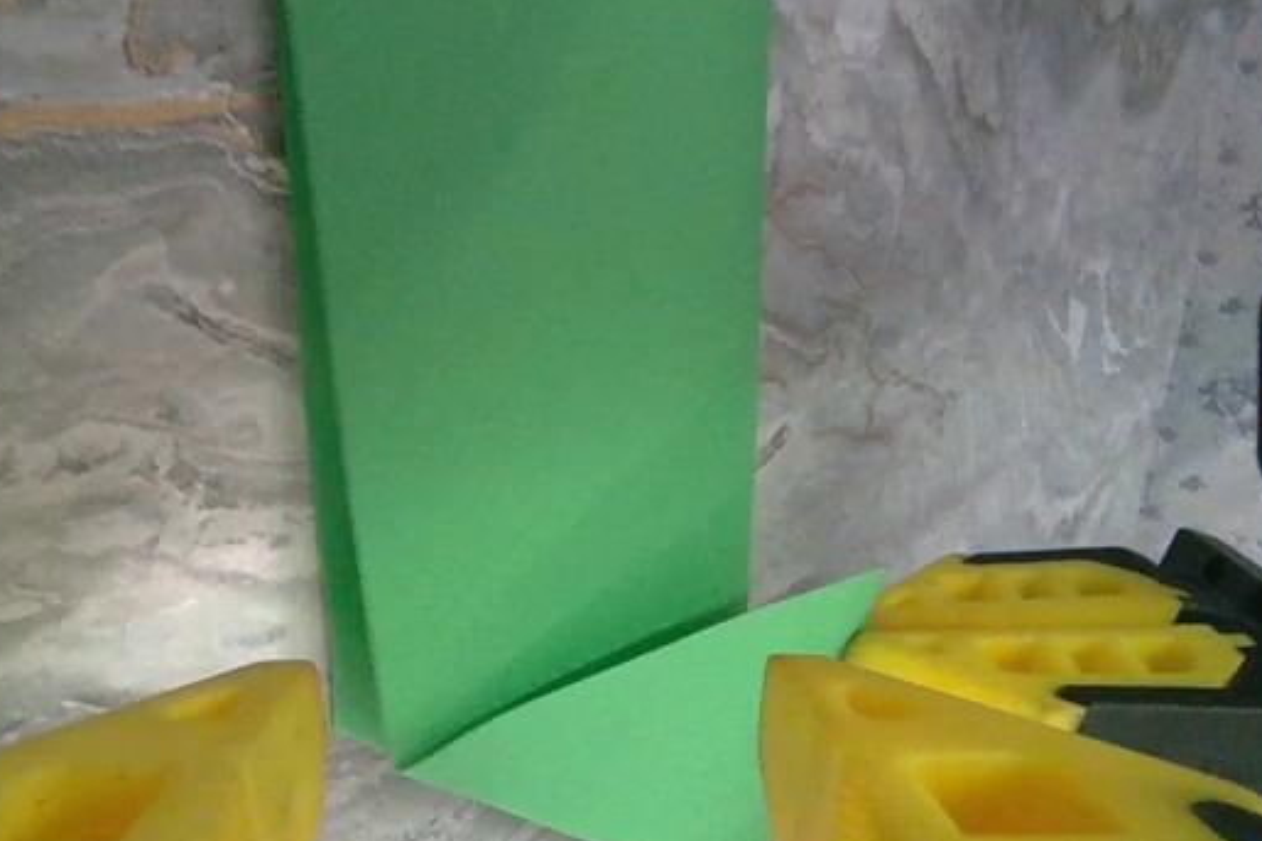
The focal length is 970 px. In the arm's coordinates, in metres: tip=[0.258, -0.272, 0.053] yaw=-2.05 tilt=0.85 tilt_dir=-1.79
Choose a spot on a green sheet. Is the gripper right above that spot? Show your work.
Green sheet: at (525, 138)
Going straight down, the gripper lands at: (297, 576)
Gap right in the image ≈ 0.035 m
Gap up in the image ≈ 0.052 m
Image right, in the arm's axes = (cos(yaw), sin(yaw)) = (cos(-2.05), sin(-2.05)) = (-0.461, -0.887)
Image up, in the arm's axes = (-sin(yaw), cos(yaw)) = (0.887, -0.461)
Move = gap right × image right + gap up × image up = 0.035 × (-0.461, -0.887) + 0.052 × (0.887, -0.461) = (0.030, -0.055) m
Target = tip + move = (0.258, -0.272) + (0.030, -0.055) = (0.288, -0.327) m
Length of the move = √(0.030² + (-0.055)²) = 0.063 m
Lined up (within 0.02 m)? 0.063 ≥ 0.02, so no
